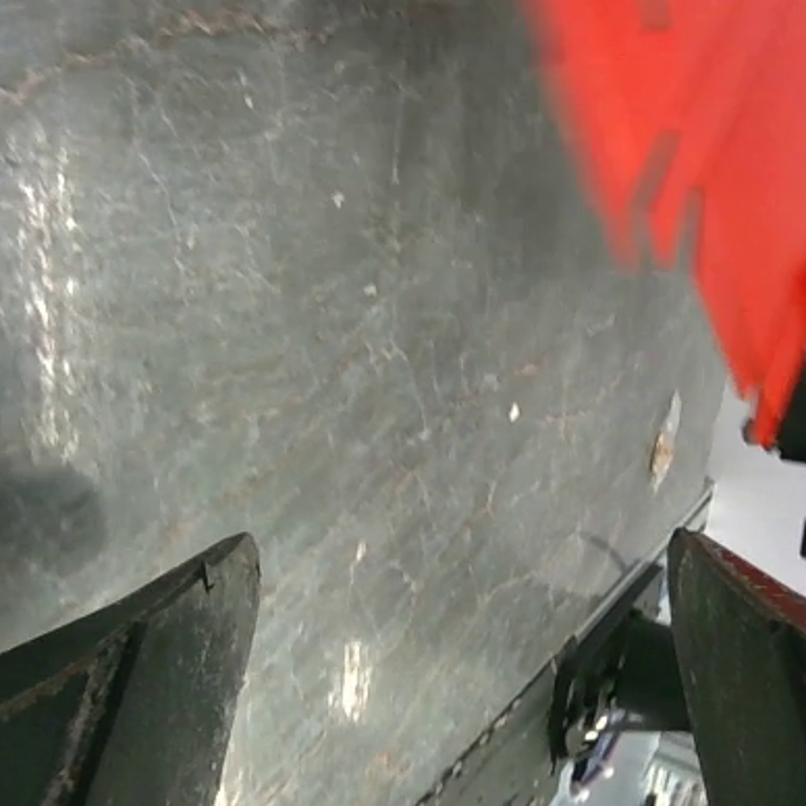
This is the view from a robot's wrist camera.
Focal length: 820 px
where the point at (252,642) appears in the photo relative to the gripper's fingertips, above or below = below
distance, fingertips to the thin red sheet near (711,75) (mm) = 143
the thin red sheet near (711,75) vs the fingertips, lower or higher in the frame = higher
